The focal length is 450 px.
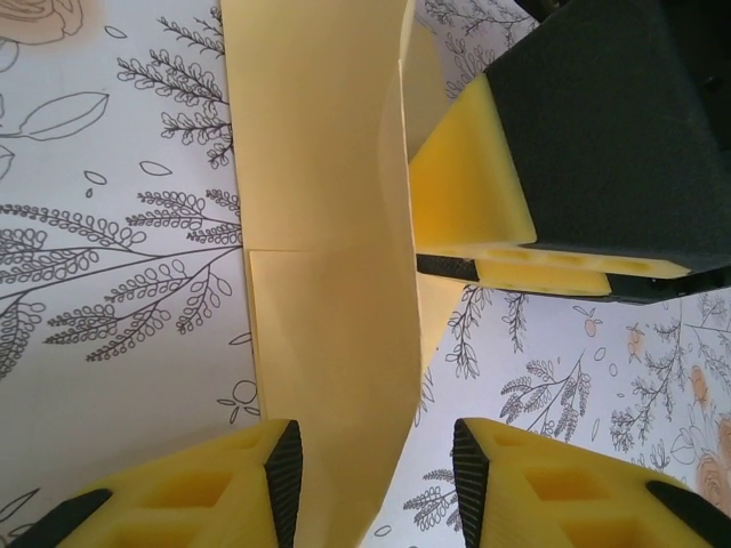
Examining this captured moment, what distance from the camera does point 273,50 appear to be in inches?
4.82

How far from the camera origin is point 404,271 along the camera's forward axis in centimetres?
9.9

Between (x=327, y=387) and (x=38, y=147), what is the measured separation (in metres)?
0.084

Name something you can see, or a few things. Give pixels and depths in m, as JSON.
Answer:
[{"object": "paper", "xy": [321, 228], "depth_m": 0.116}]

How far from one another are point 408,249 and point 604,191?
0.130 feet

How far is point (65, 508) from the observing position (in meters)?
0.059

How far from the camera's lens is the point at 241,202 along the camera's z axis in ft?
0.386

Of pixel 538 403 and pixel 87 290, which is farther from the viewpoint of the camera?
pixel 538 403

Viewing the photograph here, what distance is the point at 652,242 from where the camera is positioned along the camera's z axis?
0.245 ft

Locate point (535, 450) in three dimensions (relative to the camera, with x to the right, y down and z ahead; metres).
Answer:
(0.028, 0.029, 0.073)

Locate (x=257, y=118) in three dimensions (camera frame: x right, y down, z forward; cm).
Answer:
(-3.1, -4.3, 12.2)

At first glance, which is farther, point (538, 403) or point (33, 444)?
point (538, 403)

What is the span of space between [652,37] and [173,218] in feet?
0.345

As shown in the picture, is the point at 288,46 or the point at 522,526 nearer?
the point at 522,526

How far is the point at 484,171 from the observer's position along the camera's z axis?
3.43 inches

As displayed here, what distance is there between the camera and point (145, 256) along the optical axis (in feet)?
0.331

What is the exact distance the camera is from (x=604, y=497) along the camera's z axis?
62 millimetres

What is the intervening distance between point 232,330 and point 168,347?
0.59 inches
